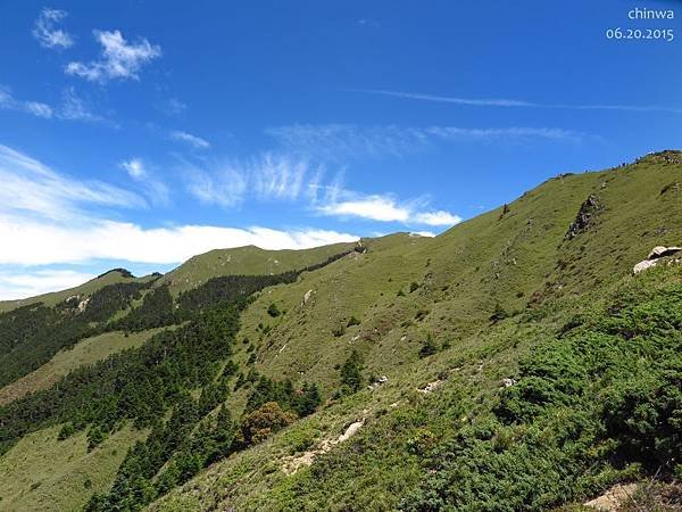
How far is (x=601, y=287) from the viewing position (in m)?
41.4

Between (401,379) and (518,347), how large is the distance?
41.9 feet

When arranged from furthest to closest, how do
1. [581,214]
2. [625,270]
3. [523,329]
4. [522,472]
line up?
[581,214] > [625,270] > [523,329] > [522,472]

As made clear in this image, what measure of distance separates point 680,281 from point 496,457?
17319 millimetres

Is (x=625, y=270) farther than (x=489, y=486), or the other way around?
(x=625, y=270)

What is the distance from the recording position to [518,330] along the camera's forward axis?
3769cm

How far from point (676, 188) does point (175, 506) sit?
75.7 m

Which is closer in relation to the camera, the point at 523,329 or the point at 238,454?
the point at 523,329

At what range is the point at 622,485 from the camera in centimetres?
1255

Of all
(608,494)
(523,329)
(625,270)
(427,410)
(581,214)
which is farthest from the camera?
(581,214)

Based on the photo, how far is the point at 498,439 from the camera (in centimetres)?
1762

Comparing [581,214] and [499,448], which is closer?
[499,448]

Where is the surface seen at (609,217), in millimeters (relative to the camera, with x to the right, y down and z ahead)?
(45072, -6384, 71750)

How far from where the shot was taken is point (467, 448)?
1819cm

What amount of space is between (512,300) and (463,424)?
172ft

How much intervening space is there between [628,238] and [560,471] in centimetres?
5341

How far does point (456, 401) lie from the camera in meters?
25.2

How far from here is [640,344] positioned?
64.6ft

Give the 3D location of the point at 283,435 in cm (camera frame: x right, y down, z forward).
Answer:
(-520, 1622, 3878)

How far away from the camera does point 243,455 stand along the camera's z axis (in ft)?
134

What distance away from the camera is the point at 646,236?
53406 millimetres

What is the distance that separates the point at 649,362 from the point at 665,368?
85.5 inches

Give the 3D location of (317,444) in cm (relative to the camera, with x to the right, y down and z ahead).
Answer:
(-170, 1369, 3114)
